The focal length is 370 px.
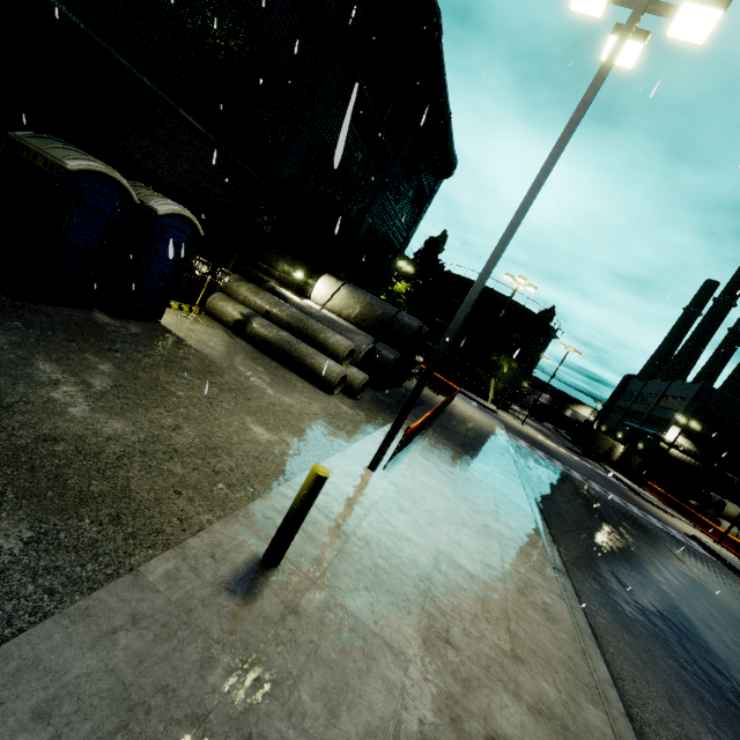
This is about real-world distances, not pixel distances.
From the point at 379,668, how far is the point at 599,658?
4225 mm

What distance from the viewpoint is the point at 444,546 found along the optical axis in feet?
20.9

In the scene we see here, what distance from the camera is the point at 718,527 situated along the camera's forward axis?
106ft

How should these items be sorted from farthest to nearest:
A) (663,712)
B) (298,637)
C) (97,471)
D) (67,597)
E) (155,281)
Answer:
1. (155,281)
2. (663,712)
3. (97,471)
4. (298,637)
5. (67,597)

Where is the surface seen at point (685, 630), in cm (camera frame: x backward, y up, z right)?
(-932, -657, 794)

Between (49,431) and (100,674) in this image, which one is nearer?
(100,674)

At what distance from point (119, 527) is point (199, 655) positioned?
5.11ft

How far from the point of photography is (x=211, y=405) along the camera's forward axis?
279 inches

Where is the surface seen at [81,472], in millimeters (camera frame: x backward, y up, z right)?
(-4031, -1115, -3143)

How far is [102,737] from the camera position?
215cm

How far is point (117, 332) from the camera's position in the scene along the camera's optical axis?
7.97 metres

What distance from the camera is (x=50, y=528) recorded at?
3.28 meters

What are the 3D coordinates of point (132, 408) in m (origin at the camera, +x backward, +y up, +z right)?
(-5.63, -0.59, -3.62)

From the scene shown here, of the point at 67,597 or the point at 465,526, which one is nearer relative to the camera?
the point at 67,597

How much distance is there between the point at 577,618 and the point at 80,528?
7.48 m

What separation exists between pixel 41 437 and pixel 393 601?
4.50 m

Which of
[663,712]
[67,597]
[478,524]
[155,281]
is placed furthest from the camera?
[155,281]

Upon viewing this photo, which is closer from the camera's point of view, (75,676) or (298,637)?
(75,676)

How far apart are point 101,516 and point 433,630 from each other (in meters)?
3.82

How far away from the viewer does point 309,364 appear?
12078 millimetres

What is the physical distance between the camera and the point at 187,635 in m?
2.91

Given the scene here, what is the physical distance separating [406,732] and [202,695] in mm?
1723

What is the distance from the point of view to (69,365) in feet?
19.1
